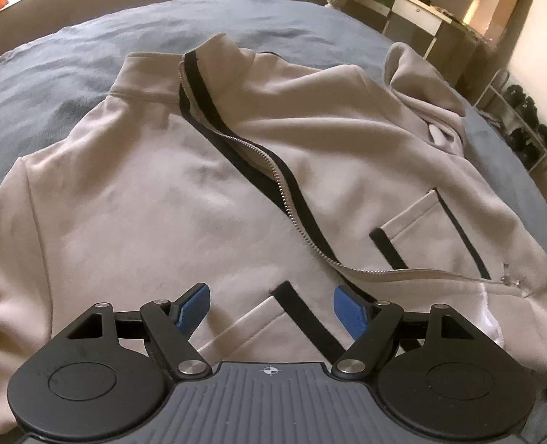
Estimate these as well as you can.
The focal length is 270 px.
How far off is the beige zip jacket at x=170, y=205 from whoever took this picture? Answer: Around 0.190 meters
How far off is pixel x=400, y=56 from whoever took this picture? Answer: Around 0.325 meters
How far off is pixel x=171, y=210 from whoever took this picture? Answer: Around 0.188 meters
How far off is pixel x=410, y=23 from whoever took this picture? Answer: Around 0.911 meters
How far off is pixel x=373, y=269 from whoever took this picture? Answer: Around 0.195 meters
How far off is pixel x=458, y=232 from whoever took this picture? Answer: Around 0.234 meters
